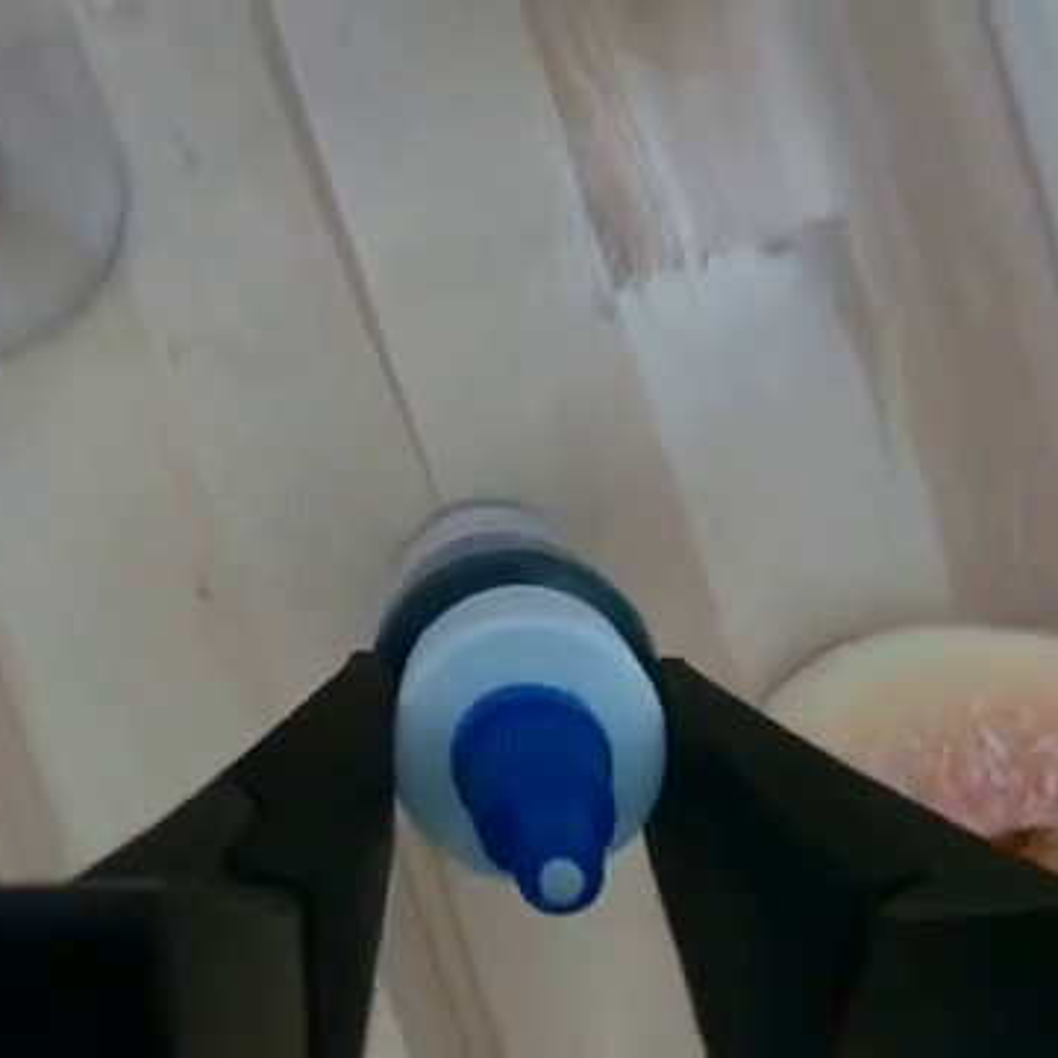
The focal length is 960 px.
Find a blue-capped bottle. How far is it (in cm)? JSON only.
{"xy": [518, 730], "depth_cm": 8.3}
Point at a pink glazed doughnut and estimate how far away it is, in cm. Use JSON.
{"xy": [1041, 768], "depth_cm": 15.1}
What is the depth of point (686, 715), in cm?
8.9
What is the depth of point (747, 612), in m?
0.184
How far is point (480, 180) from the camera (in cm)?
17.7
